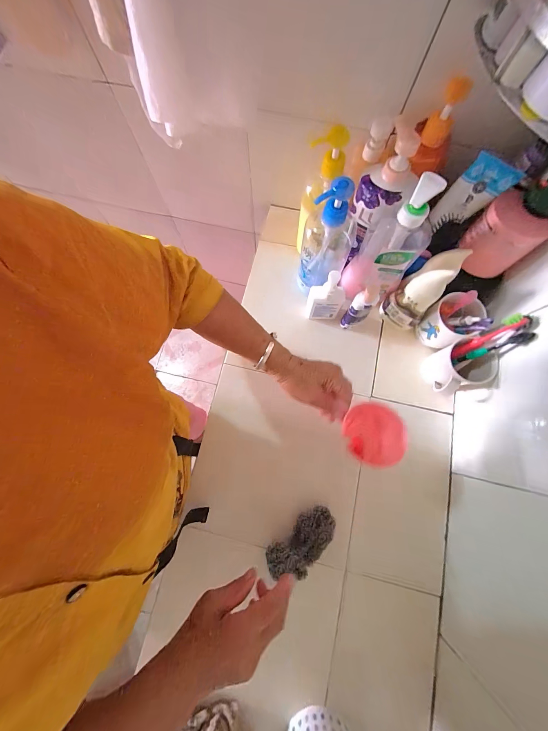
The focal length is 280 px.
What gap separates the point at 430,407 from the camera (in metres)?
0.557

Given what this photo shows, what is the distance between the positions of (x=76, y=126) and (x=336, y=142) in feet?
1.721

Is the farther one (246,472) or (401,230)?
(246,472)

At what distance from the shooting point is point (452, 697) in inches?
16.62

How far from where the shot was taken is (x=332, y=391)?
0.391 meters

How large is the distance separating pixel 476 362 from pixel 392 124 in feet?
1.307

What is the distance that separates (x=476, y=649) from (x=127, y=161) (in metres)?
1.073

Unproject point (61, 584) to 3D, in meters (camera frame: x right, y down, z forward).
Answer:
(-0.148, 0.152, 0.200)

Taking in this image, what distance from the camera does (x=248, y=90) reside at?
0.410 m

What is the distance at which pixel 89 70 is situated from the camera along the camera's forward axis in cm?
43.1

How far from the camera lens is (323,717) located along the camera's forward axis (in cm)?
43.5

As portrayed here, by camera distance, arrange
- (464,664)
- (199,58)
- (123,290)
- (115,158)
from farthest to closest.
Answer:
(115,158)
(464,664)
(199,58)
(123,290)

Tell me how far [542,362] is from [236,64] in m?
0.592

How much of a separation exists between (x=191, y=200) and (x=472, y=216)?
0.658 m

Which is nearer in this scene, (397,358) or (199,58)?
(199,58)

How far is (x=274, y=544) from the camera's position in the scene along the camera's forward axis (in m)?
0.470

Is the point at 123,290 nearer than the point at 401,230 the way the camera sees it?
Yes

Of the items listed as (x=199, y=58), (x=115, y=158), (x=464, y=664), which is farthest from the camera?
(x=115, y=158)

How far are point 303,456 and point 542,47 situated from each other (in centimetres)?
56.0

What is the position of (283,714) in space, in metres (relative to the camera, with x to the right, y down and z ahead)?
(0.013, 0.528, 0.454)

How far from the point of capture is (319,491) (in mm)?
517

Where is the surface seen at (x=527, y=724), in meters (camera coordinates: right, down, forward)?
(0.306, 0.433, 0.370)

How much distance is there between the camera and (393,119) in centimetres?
39.7
